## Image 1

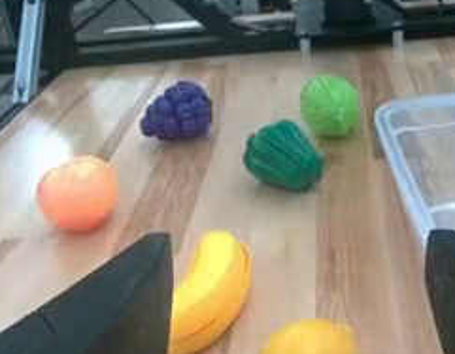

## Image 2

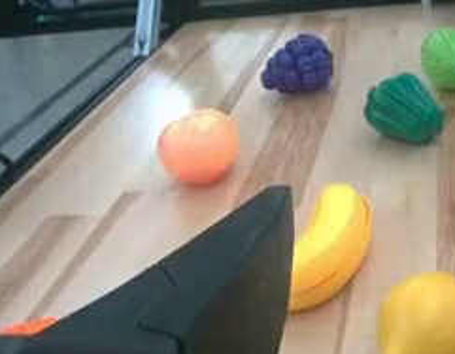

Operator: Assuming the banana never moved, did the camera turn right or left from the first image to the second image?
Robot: left
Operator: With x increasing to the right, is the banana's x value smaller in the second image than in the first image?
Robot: no
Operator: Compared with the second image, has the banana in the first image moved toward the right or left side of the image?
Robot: left
